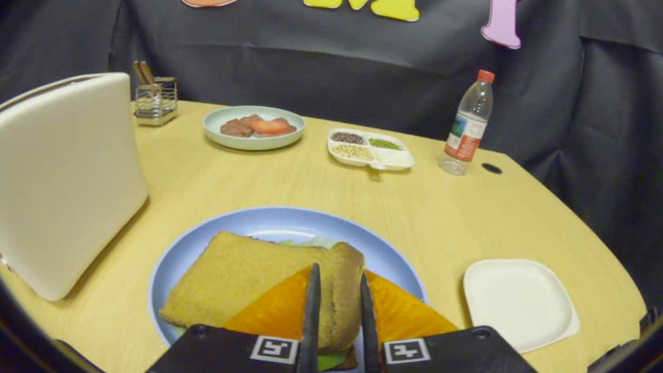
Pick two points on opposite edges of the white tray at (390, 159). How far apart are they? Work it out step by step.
Actual size ≈ 16.9 cm
Edges: (326, 142), (413, 157)
Size in pixels = √((413 - 326)² + (157 - 142)²) = 88 px
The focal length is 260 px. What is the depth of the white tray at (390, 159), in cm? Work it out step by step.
Depth = focal length × actual size / size in pixels = 260 × 16.9 / 88 = 49.9 cm
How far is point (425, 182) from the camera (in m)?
0.430
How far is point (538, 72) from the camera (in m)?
0.684
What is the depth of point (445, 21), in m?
0.642
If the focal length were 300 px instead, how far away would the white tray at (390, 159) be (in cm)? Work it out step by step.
Depth = focal length × actual size / size in pixels = 300 × 16.9 / 88 = 57.6 cm
